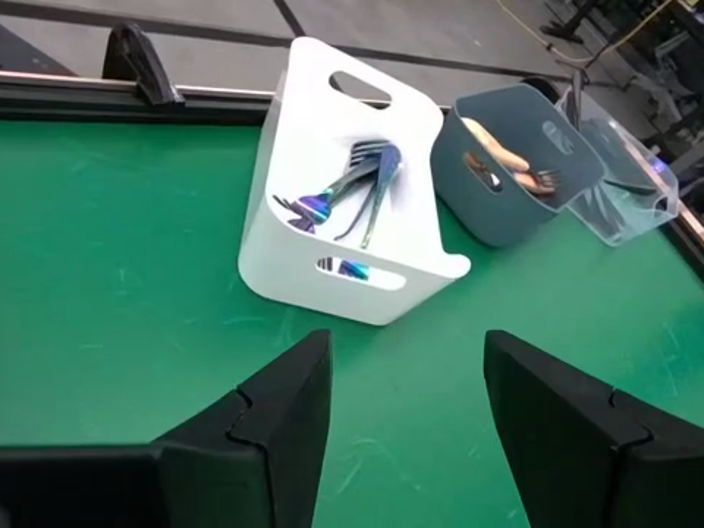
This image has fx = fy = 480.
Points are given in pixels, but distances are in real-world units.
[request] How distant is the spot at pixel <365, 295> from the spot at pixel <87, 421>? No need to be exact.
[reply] Approximately 7 in.
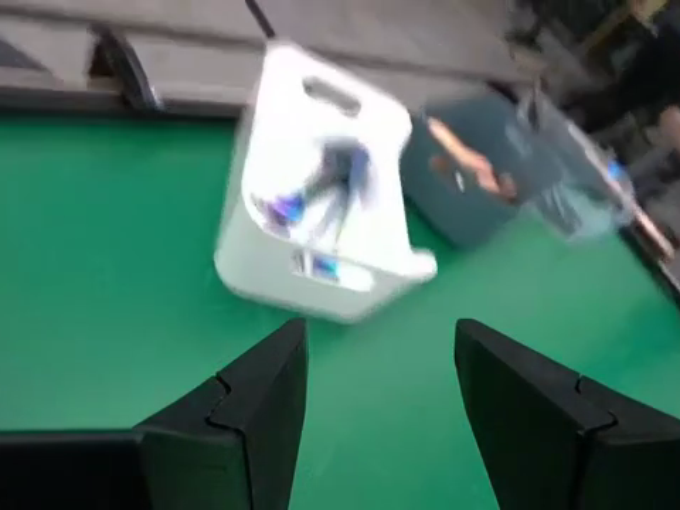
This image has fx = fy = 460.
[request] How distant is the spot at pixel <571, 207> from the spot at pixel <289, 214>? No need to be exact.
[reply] Approximately 19 in.
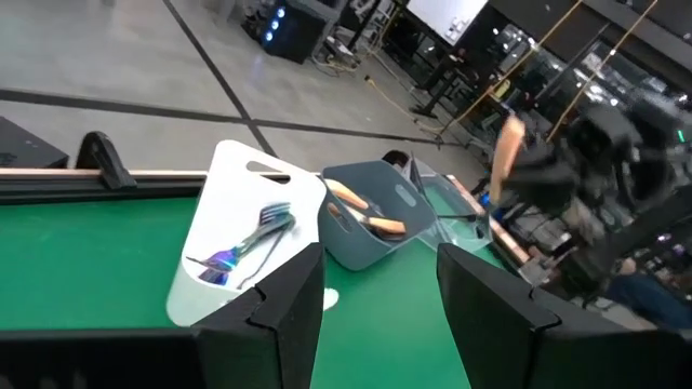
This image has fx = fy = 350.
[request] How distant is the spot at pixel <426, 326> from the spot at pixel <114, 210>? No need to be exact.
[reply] Approximately 16 in.
